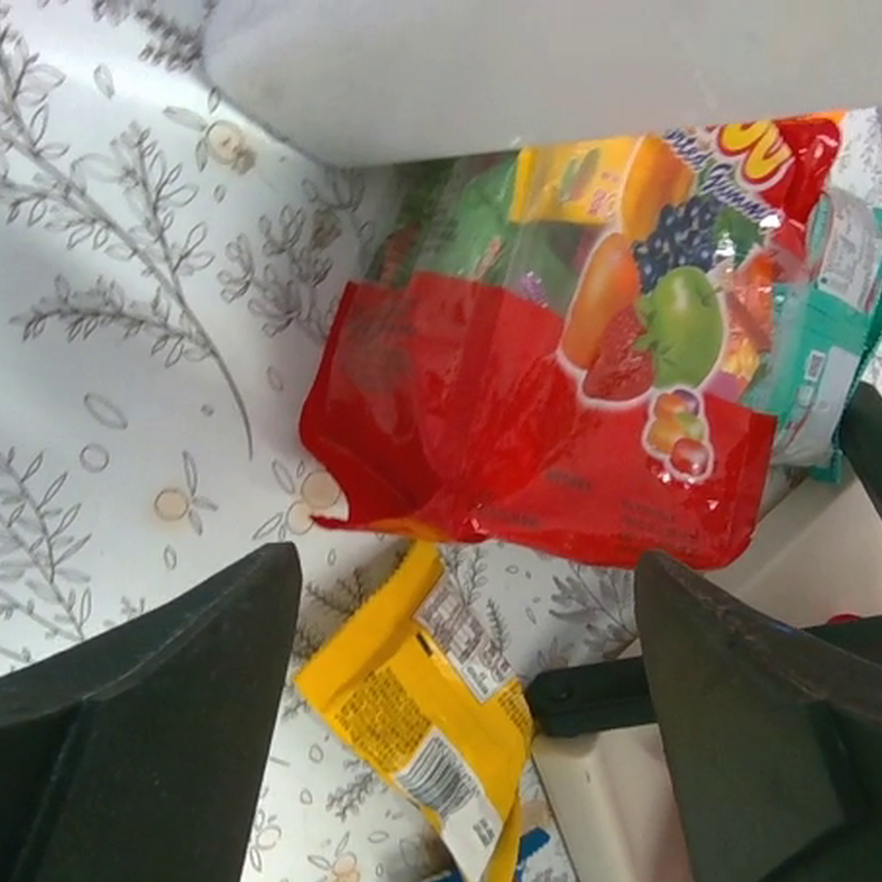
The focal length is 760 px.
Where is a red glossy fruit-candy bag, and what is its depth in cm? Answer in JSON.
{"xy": [535, 377], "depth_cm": 18.0}
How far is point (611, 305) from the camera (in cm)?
20.1
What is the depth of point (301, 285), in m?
0.201
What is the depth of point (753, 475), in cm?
23.4
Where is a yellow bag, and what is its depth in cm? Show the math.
Position in the image: (411, 683)
Edges: (390, 782), (512, 677)
Span in the image = √((512 - 390)² + (782 - 677)²) = 161 px
Actual span ≈ 5.2 cm
Depth = focal length × actual span / span in the image = 760 × 5.2 / 161 = 24.5 cm
